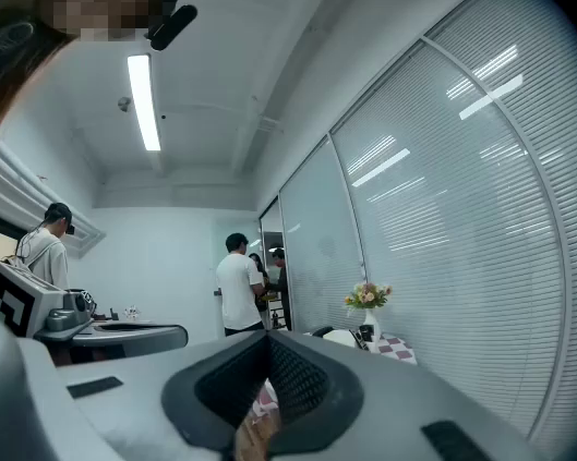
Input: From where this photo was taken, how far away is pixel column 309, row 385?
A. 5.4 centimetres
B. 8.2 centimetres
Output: A
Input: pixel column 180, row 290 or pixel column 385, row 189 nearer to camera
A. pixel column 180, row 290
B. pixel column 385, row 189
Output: B
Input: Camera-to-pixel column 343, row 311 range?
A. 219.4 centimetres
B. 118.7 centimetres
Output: B
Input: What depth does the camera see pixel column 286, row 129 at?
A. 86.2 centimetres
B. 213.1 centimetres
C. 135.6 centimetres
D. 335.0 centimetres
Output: B
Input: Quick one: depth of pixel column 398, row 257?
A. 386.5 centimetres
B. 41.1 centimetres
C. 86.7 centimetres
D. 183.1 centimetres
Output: C
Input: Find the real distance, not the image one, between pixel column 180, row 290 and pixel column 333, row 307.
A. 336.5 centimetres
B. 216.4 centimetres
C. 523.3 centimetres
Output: B
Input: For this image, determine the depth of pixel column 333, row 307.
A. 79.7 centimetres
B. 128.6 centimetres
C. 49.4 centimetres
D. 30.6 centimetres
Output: B
